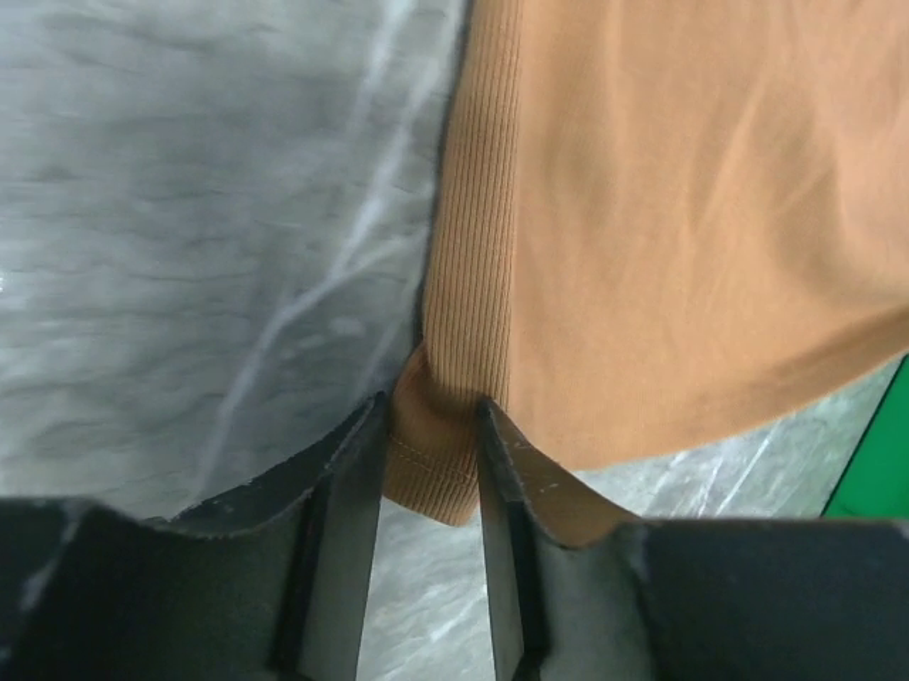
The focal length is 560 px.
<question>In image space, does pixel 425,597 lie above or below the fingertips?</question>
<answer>Pixel 425,597 appears below the fingertips in the picture.</answer>
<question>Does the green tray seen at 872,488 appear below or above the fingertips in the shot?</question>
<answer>The green tray seen at 872,488 appears below the fingertips in the shot.</answer>
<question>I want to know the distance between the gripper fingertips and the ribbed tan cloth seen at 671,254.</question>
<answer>10.4 centimeters from the fingertips.</answer>
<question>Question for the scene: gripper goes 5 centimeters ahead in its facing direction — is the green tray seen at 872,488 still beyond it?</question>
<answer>yes</answer>
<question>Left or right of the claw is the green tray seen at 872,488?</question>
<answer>Right, judging by the image.</answer>
